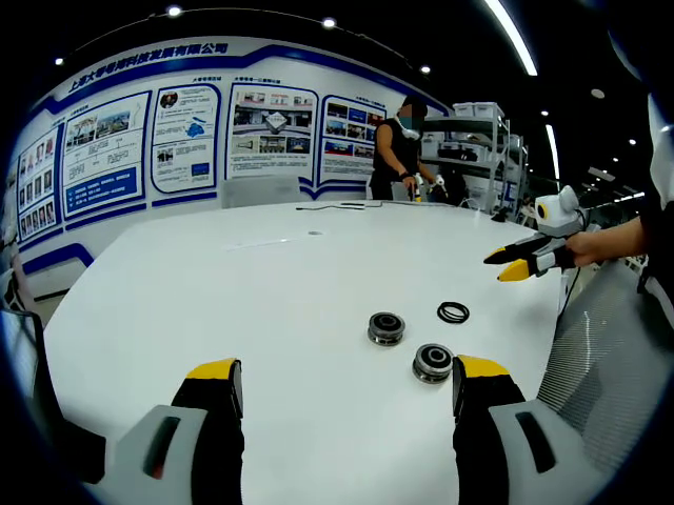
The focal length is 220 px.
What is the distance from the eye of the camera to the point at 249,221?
2.369 ft

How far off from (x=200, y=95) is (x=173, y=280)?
2063 millimetres

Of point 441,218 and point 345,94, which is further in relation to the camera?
point 345,94

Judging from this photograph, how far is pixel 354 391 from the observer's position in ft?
0.561

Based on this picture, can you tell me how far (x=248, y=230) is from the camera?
0.609 metres

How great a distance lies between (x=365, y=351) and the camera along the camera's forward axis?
220 millimetres

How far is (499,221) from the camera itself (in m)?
1.227

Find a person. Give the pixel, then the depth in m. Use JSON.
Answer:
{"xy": [403, 147], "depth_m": 1.480}

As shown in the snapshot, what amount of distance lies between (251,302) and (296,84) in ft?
7.868

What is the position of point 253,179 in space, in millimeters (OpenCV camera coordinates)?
(-467, -405, 1030)

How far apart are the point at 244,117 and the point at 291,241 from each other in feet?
6.168

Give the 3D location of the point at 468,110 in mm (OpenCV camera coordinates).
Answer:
(1483, -1760, 1930)

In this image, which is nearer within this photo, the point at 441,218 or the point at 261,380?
the point at 261,380

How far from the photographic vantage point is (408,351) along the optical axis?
0.721ft

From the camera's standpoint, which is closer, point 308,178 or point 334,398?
point 334,398

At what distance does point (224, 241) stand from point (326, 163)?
2.093 meters

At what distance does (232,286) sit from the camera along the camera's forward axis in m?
0.321

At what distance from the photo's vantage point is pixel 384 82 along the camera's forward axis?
2255mm
